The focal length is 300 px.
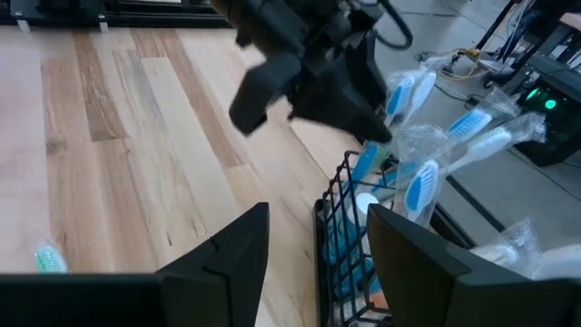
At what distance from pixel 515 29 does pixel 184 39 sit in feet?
12.668

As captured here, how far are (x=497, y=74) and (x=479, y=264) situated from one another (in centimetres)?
379.9

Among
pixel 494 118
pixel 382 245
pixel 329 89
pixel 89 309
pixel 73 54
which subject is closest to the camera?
pixel 89 309

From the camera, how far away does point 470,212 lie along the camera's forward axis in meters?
1.729

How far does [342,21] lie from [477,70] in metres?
3.720

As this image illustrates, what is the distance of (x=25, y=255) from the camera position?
0.252m

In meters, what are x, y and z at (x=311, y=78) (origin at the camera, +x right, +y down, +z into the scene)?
(0.014, -0.057, 0.195)

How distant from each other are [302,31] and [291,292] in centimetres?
23.4

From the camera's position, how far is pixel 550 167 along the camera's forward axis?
2.320 m

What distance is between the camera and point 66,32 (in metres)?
0.483

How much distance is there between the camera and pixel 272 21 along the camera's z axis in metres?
0.209

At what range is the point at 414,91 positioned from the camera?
25.8cm

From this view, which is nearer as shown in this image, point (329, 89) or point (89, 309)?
point (89, 309)

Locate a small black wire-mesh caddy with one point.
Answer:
[340, 238]

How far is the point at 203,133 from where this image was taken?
0.405 meters

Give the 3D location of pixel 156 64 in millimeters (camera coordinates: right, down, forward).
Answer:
(-222, -164, 485)

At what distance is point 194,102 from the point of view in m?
0.445

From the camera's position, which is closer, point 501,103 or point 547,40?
point 501,103
